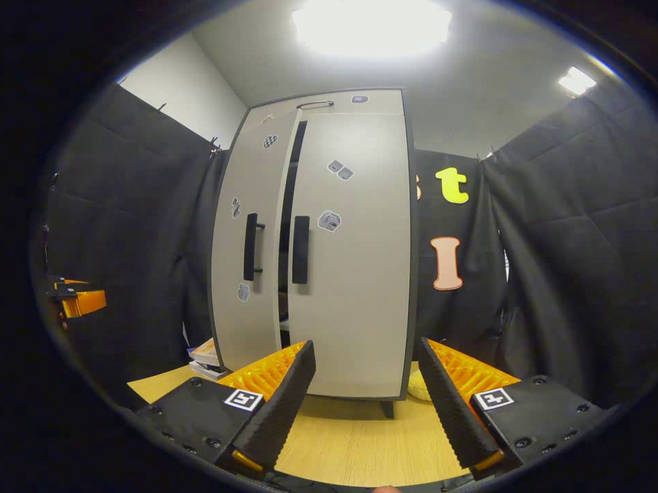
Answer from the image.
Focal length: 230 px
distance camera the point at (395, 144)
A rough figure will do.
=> 17 inches.
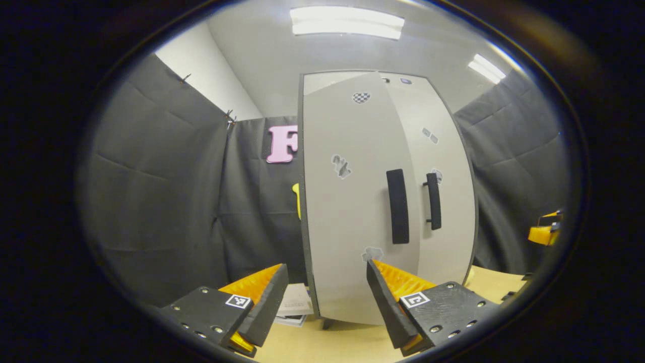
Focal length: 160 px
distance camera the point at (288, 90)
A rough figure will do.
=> 94 inches.
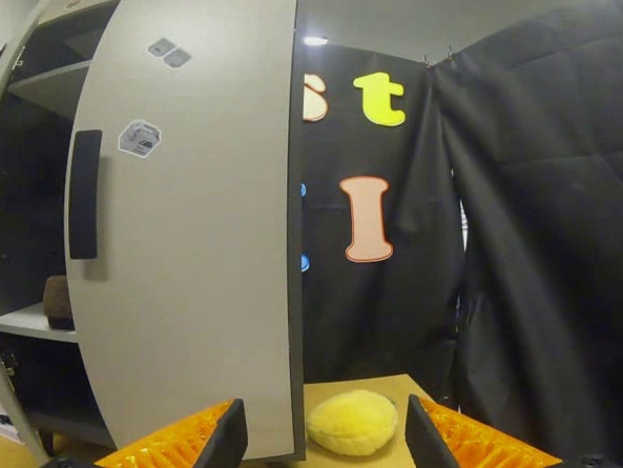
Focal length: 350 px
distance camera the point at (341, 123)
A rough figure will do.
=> 46 inches.
